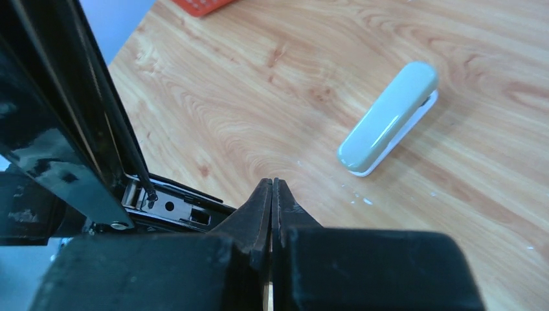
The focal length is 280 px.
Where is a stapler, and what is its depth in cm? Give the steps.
Location: (406, 100)
Endpoints: (345, 166), (434, 69)
Span in the image = √((434 − 345)² + (166 − 69)²) = 132 px
Physical span ≈ 10.1 cm
Distance from the camera = focal length × physical span / span in the image = 280 × 10.1 / 132 = 21.4 cm
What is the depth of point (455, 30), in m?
0.263
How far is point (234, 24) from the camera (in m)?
0.403
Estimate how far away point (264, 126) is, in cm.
33.0
